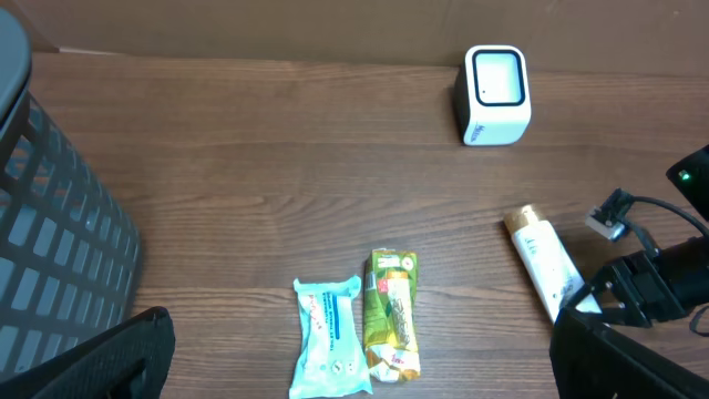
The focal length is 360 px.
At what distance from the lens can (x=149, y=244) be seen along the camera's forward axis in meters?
0.44

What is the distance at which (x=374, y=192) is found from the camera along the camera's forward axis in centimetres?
49.1

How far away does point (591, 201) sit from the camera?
507mm

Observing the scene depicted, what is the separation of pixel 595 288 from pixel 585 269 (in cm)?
8.0

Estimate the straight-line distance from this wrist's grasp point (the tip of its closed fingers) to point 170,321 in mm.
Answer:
49

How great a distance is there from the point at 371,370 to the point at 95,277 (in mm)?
271

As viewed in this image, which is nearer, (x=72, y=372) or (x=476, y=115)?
(x=72, y=372)

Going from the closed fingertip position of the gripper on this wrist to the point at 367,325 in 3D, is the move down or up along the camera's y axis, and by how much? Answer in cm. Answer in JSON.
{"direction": "down", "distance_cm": 10.2}

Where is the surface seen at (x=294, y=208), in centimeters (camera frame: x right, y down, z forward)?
(-8.1, 1.1, 47.2)

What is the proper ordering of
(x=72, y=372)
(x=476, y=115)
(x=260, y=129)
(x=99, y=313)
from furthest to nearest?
(x=260, y=129) → (x=476, y=115) → (x=99, y=313) → (x=72, y=372)

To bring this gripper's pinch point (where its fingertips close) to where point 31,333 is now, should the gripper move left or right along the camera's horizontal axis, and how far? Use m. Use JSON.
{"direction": "left", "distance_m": 0.215}

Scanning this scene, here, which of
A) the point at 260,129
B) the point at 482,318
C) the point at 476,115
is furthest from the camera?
the point at 260,129

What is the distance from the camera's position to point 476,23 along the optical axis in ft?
1.78

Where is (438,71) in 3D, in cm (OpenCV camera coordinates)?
(13.6, -21.4, 59.7)

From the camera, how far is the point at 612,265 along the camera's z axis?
364 millimetres

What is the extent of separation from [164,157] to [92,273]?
0.23 m

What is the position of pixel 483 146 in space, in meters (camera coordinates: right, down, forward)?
(0.190, -0.080, 0.536)

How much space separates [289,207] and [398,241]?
148 mm

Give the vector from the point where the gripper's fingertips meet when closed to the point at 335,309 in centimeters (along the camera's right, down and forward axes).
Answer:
(-2.2, 8.5, 29.5)

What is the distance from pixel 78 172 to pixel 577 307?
50.2 cm

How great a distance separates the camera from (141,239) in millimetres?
441

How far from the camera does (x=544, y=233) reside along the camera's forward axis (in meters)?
0.43

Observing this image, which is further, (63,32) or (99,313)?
(63,32)

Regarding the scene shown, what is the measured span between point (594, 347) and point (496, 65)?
50.1 cm

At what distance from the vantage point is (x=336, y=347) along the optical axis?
375 mm

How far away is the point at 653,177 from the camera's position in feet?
1.75

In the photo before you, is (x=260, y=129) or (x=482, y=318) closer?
(x=482, y=318)
